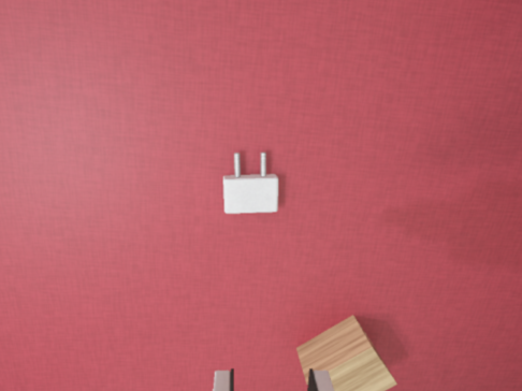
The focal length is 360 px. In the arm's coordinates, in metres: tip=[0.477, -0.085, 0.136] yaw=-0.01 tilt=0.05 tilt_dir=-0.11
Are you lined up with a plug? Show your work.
Plug: pixel (250, 189)
Spot straight below the gripper: (241, 207)
Error right in the picture ≈ 0.007 m
Error up in the picture ≈ 0.018 m
Picture right, in the arm's axes = (cos(yaw), sin(yaw)) = (cos(-0.01), sin(-0.01)) = (1.000, -0.010)
Picture up, in the arm's axes = (-sin(yaw), cos(yaw)) = (0.010, 1.000)
Move = error right × picture right + error up × picture up = 0.007 × (1.000, -0.010) + 0.018 × (0.010, 1.000) = (0.007, 0.018) m
New position = tip + move = (0.477, -0.085) + (0.007, 0.018) = (0.484, -0.067) m
Length of the move = √(0.007² + 0.018²) = 0.019 m
Lined up (within 0.02 m)? 0.019 < 0.02, so yes
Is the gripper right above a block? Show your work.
Block: pixel (347, 363)
Spot straight below the gripper: (241, 207)
Error right in the picture ≈ 0.084 m
Error up in the picture ≈ -0.118 m
Picture right, in the arm's axes = (cos(yaw), sin(yaw)) = (cos(-0.01), sin(-0.01)) = (1.000, -0.010)
Picture up, in the arm's axes = (-sin(yaw), cos(yaw)) = (0.010, 1.000)
Move = error right × picture right + error up × picture up = 0.084 × (1.000, -0.010) + (-0.118) × (0.010, 1.000) = (0.083, -0.119) m
New position = tip + move = (0.477, -0.085) + (0.083, -0.119) = (0.560, -0.204) m
Length of the move = √(0.083² + (-0.119)²) = 0.145 m
Lined up (within 0.02 m)? 0.145 ≥ 0.02, so no
